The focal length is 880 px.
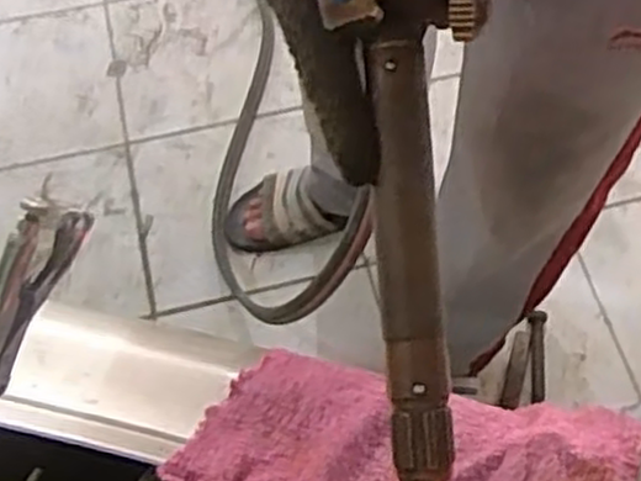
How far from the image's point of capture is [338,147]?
360mm

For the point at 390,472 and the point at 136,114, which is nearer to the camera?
the point at 390,472

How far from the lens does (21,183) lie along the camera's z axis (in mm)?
1466

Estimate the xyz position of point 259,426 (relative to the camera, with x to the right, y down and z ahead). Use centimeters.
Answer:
(-3.3, 10.3, 49.6)

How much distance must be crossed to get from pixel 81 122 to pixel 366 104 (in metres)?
1.212

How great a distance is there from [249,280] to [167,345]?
0.762m

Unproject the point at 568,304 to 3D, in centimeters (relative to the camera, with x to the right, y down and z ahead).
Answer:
(35.8, 9.2, 123.9)

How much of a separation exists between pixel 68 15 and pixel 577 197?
1185mm

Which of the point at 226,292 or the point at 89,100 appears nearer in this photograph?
the point at 226,292

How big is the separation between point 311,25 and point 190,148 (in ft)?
3.597

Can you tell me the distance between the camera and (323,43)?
1.177 feet

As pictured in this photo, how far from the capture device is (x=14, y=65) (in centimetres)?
158.8

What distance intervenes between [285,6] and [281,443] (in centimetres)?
24.2

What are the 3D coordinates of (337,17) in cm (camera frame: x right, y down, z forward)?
(0.7, -8.7, 35.0)

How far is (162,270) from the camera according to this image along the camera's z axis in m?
1.332

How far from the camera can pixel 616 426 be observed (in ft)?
1.538

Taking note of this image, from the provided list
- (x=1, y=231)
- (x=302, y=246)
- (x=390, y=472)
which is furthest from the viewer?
(x=1, y=231)

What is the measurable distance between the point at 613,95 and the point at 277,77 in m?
0.955

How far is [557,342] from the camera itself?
121.4cm

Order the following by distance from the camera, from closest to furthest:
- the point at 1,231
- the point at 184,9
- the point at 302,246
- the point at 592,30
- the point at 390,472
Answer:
the point at 390,472 → the point at 592,30 → the point at 302,246 → the point at 1,231 → the point at 184,9

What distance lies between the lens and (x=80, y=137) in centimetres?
148.7

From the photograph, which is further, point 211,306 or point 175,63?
point 175,63

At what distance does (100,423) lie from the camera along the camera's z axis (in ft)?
1.650
